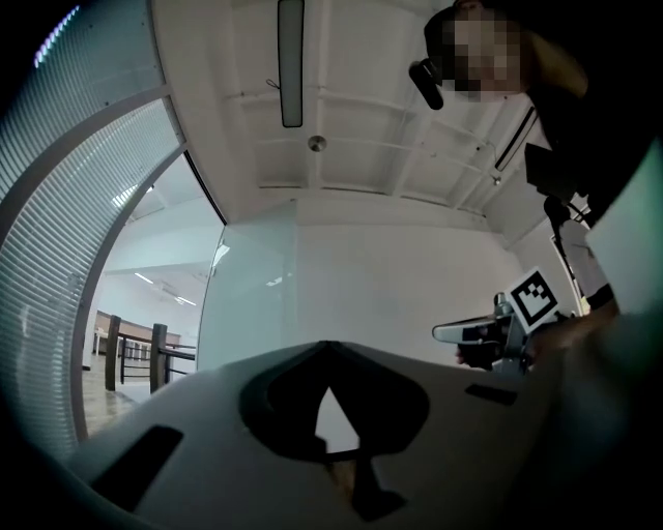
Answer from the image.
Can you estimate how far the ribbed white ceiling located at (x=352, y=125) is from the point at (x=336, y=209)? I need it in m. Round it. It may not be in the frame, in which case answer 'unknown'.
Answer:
The 3D distance between the point at (x=336, y=209) and the ribbed white ceiling located at (x=352, y=125) comes to 1.3 m.
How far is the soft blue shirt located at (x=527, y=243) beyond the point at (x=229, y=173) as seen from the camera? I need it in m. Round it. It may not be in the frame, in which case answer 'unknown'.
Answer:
unknown
